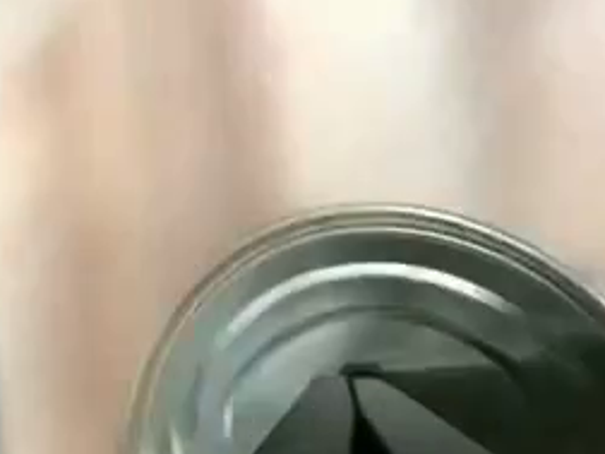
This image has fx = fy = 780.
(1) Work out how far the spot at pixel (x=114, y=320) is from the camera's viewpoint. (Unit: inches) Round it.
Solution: Around 7 inches
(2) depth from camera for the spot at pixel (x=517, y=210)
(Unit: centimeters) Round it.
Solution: Around 13 centimeters
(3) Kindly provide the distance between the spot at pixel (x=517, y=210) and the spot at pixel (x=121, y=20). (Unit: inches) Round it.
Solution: Around 4 inches
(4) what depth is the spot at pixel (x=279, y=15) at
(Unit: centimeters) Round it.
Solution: Around 15 centimeters
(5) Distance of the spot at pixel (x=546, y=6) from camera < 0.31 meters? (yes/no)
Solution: Yes
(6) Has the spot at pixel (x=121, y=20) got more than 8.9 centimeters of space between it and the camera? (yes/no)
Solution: Yes
